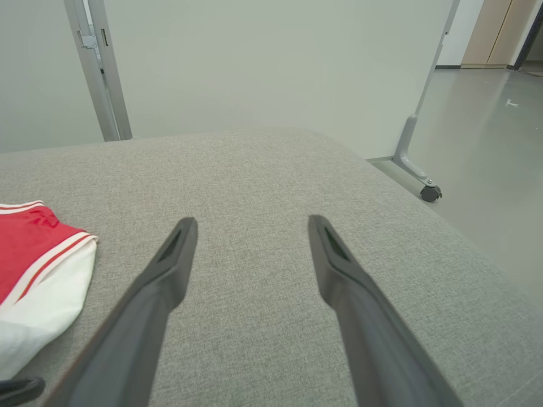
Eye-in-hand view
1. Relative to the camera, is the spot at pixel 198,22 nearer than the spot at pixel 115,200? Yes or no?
No.
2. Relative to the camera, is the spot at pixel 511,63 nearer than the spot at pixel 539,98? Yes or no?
No.
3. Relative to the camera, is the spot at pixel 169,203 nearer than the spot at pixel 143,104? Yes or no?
Yes.
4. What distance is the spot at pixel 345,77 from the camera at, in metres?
0.864 meters.
